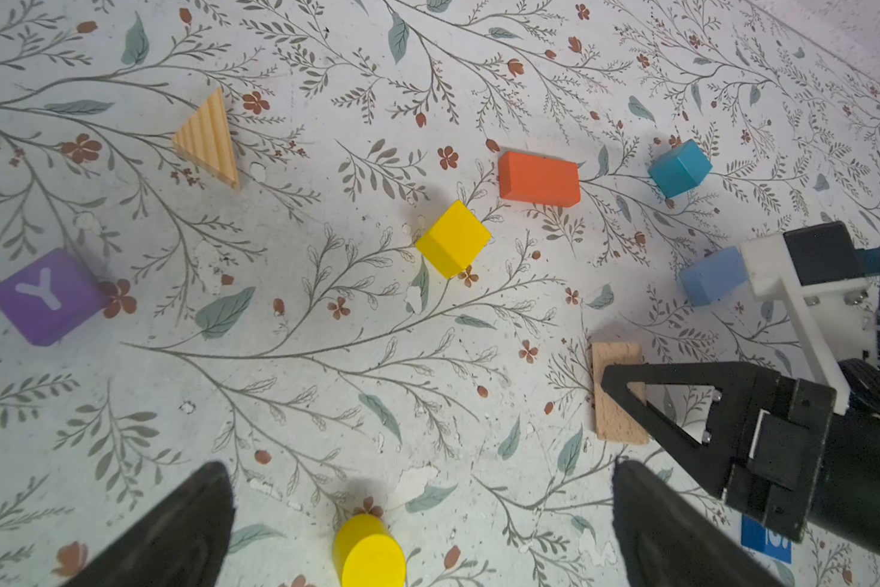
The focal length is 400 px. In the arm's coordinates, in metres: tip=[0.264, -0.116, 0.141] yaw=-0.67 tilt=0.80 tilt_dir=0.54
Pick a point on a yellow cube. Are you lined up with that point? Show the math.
Yellow cube: pixel (454, 240)
Where the gripper would land if lowered vertically: (336, 422)
Offset right in the picture ~ 0.058 m
Offset up in the picture ~ 0.094 m
Picture right, in the arm's axes = (cos(yaw), sin(yaw)) = (cos(-0.67), sin(-0.67)) = (0.784, -0.621)
Picture up, in the arm's axes = (-sin(yaw), cos(yaw)) = (0.621, 0.784)
Move = offset right * picture right + offset up * picture up = 0.058 * (0.784, -0.621) + 0.094 * (0.621, 0.784) = (0.104, 0.038) m
Target = tip + move = (0.264, -0.116) + (0.104, 0.038) = (0.368, -0.078) m
Length of the move = sqrt(0.104**2 + 0.038**2) = 0.111 m
Lined up (within 0.02 m)? 0.111 >= 0.02, so no
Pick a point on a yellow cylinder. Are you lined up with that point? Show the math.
Yellow cylinder: pixel (366, 550)
Where the gripper would land if lowered vertically: (336, 422)
Offset right in the picture ~ 0.011 m
Offset up in the picture ~ -0.050 m
Picture right, in the arm's axes = (cos(yaw), sin(yaw)) = (cos(-0.67), sin(-0.67)) = (0.784, -0.621)
Picture up, in the arm's axes = (-sin(yaw), cos(yaw)) = (0.621, 0.784)
Move = offset right * picture right + offset up * picture up = 0.011 * (0.784, -0.621) + (-0.050) * (0.621, 0.784) = (-0.022, -0.046) m
Target = tip + move = (0.264, -0.116) + (-0.022, -0.046) = (0.242, -0.162) m
Length of the move = sqrt((-0.022)**2 + (-0.046)**2) = 0.051 m
Lined up (within 0.02 m)? 0.051 >= 0.02, so no
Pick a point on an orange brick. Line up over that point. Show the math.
Orange brick: pixel (541, 180)
Where the gripper would land if lowered vertically: (336, 422)
Offset right in the picture ~ 0.135 m
Offset up in the picture ~ 0.148 m
Picture right, in the arm's axes = (cos(yaw), sin(yaw)) = (cos(-0.67), sin(-0.67)) = (0.784, -0.621)
Picture up, in the arm's axes = (-sin(yaw), cos(yaw)) = (0.621, 0.784)
Move = offset right * picture right + offset up * picture up = 0.135 * (0.784, -0.621) + 0.148 * (0.621, 0.784) = (0.198, 0.032) m
Target = tip + move = (0.264, -0.116) + (0.198, 0.032) = (0.462, -0.084) m
Length of the move = sqrt(0.198**2 + 0.032**2) = 0.201 m
Lined up already (within 0.02 m)? 0.201 >= 0.02, so no
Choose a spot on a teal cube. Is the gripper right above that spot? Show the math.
Teal cube: pixel (682, 168)
Where the gripper would land if lowered vertically: (336, 422)
Offset right in the picture ~ 0.266 m
Offset up in the picture ~ 0.174 m
Picture right, in the arm's axes = (cos(yaw), sin(yaw)) = (cos(-0.67), sin(-0.67)) = (0.784, -0.621)
Picture up, in the arm's axes = (-sin(yaw), cos(yaw)) = (0.621, 0.784)
Move = offset right * picture right + offset up * picture up = 0.266 * (0.784, -0.621) + 0.174 * (0.621, 0.784) = (0.317, -0.029) m
Target = tip + move = (0.264, -0.116) + (0.317, -0.029) = (0.581, -0.145) m
Length of the move = sqrt(0.317**2 + (-0.029)**2) = 0.318 m
Lined up (within 0.02 m)? 0.318 >= 0.02, so no
